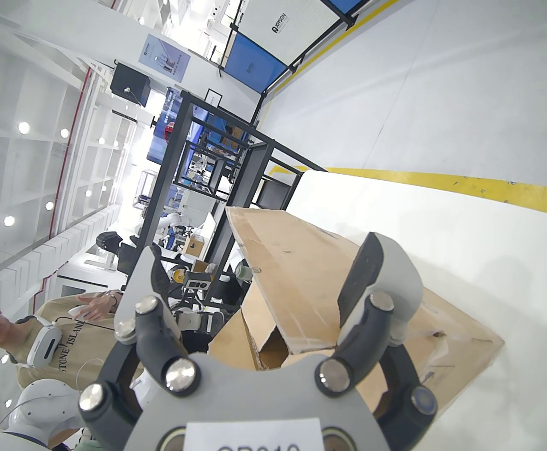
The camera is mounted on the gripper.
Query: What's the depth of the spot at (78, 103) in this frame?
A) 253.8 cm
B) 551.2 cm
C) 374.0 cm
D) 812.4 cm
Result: C
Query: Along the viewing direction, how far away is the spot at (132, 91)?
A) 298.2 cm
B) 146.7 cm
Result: A
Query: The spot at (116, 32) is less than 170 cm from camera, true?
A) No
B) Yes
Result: A
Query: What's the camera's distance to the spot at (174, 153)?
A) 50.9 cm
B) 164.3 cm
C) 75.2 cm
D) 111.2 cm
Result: C
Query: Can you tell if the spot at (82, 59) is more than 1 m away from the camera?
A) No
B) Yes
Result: B
